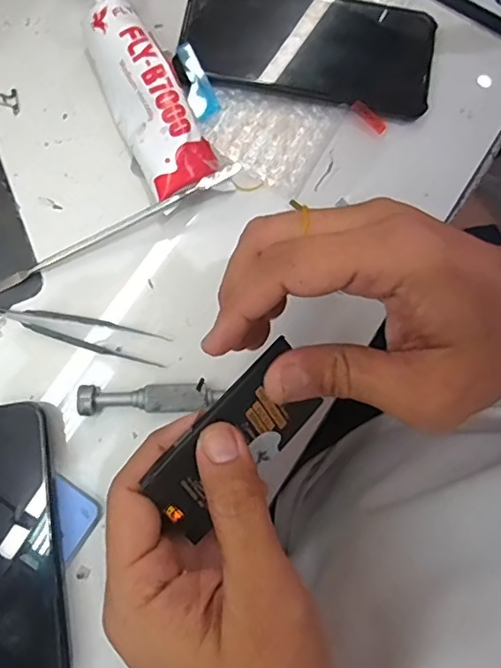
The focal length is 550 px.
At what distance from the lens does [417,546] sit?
0.327 m

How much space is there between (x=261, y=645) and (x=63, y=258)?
0.764 ft

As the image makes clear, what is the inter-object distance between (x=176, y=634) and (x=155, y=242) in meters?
0.214

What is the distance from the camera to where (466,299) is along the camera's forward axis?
203 millimetres

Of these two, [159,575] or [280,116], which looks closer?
[159,575]

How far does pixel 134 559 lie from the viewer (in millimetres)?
212

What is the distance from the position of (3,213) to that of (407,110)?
0.877ft

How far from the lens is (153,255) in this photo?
33.4cm

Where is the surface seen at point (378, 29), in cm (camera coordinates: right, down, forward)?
(8.4, -20.2, 35.4)

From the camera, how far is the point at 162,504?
23.3 cm

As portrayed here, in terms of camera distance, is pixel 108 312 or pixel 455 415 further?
pixel 108 312

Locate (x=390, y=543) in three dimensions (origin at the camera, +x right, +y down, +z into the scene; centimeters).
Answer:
(7.8, 11.7, 33.4)

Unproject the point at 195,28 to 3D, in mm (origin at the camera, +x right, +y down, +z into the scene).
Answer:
(-36, -200, 339)

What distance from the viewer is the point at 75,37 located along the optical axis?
34.2cm

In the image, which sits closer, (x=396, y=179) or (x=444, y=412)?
(x=444, y=412)

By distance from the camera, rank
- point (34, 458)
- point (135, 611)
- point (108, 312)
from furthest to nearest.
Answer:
point (108, 312) → point (34, 458) → point (135, 611)

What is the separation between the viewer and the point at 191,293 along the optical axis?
33.5cm

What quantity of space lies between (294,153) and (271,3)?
0.341 ft

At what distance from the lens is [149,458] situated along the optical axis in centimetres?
23.1

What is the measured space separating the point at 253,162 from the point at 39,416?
7.83 inches

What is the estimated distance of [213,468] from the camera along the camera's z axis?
22.7 cm

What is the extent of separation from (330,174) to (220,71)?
9.8 centimetres

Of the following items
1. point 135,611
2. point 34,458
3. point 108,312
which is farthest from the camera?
point 108,312
